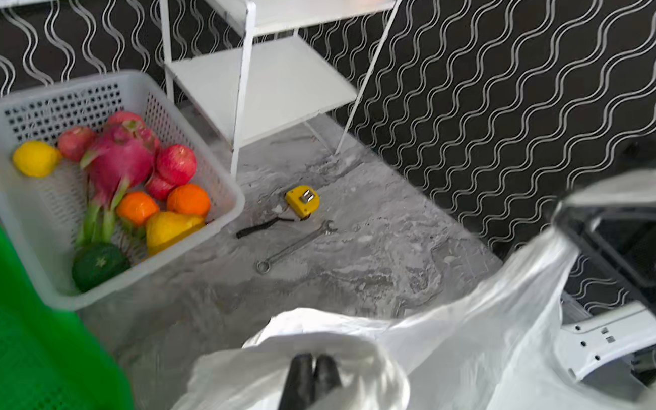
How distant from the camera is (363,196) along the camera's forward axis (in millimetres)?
731

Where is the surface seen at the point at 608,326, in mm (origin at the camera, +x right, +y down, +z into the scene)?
(343, 137, 436)

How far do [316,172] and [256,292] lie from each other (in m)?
0.284

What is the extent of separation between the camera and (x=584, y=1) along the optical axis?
1.589 ft

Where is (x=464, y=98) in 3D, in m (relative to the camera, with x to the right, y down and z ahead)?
(0.268, -0.199, 0.665)

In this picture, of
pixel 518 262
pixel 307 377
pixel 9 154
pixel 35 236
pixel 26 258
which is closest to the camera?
pixel 307 377

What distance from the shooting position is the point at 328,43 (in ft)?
2.657

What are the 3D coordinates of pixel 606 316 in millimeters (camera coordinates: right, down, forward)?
(347, 129, 443)

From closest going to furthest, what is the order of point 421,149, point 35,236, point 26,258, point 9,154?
point 26,258
point 35,236
point 9,154
point 421,149

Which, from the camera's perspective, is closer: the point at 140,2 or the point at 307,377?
the point at 307,377

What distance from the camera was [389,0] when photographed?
51.2 cm

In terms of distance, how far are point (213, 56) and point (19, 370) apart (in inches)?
19.43

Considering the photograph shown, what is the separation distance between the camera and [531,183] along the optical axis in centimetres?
66.9

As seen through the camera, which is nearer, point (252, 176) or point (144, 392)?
point (144, 392)

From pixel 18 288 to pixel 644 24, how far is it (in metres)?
0.863

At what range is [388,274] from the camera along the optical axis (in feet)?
2.100

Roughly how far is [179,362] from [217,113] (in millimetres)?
334

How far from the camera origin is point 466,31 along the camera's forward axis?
0.602m

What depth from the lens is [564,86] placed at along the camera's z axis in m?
0.553

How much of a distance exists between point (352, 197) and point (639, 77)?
19.03 inches

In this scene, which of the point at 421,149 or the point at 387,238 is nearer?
the point at 387,238

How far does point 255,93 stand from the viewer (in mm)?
561

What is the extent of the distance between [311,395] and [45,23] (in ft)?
2.059
